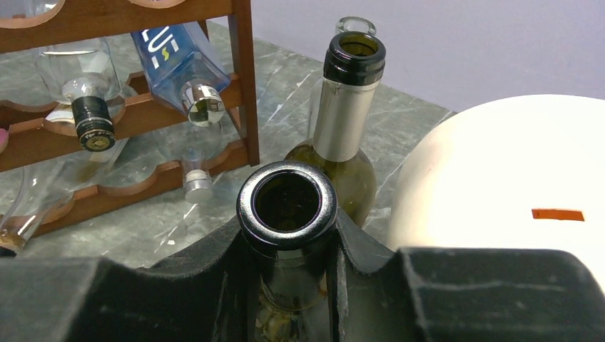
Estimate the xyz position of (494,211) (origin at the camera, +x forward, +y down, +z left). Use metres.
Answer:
(0.174, 0.024, -0.105)

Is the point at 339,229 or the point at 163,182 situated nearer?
the point at 339,229

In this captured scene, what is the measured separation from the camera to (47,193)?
0.357 metres

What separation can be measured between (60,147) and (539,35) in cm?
61.9

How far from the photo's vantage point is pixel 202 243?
0.092m

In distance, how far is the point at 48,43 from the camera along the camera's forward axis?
0.231m

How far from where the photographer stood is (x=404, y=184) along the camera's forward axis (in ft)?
0.915

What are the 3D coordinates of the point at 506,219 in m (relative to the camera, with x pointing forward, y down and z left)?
(0.167, 0.027, -0.108)

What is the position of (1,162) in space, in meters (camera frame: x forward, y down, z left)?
(0.280, -0.006, 0.280)

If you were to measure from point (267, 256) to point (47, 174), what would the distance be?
387 mm

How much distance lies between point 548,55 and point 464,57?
0.374 feet

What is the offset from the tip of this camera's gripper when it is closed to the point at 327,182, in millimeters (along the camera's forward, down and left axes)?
(-49, -14, -12)

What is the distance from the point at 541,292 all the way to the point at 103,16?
0.302 meters

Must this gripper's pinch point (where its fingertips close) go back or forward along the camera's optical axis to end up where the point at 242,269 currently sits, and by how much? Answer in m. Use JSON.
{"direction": "back", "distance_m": 0.048}

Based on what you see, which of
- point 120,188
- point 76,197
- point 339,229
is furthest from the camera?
point 120,188

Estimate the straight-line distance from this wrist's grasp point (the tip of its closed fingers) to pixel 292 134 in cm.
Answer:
36.6

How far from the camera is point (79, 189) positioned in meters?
0.367

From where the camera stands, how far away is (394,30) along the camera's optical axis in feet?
1.758

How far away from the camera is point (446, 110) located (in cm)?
57.9

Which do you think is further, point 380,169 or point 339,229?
point 380,169

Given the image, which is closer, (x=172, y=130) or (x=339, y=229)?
(x=339, y=229)

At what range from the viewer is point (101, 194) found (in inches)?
14.58

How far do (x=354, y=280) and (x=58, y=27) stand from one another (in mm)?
284

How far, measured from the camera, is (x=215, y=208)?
1.352 ft

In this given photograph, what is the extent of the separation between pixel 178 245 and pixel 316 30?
46.3 cm

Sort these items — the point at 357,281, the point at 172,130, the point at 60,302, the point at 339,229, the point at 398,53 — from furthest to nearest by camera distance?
the point at 398,53 > the point at 172,130 > the point at 339,229 > the point at 357,281 > the point at 60,302

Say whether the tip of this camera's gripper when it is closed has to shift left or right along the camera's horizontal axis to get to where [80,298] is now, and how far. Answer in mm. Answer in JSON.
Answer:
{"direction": "left", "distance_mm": 21}
